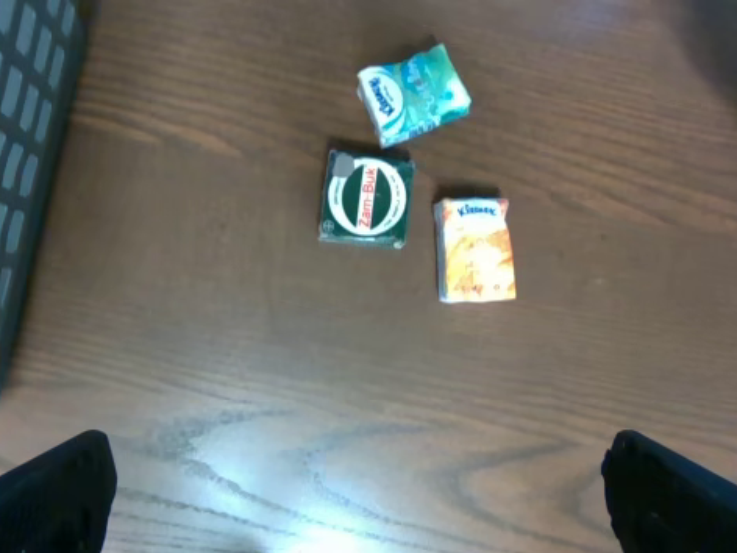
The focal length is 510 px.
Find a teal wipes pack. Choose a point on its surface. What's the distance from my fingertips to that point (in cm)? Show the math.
Where the fingertips would meet: pixel (350, 461), depth ≈ 9.5 cm
Teal wipes pack: pixel (411, 92), depth ≈ 35.7 cm
Ahead = object depth − fingertip depth = 35.7 − 9.5 = 26.2 cm
Right of the fingertips ≈ 4.0 cm
Down from the fingertips ≈ -16.7 cm
Straight-line distance = √(ahead² + right² + down²) = √(26.2² + 4.0² + (-16.7)²) = 31.3 cm
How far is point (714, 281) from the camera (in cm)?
40.7
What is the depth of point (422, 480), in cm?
37.5
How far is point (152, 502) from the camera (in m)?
0.357
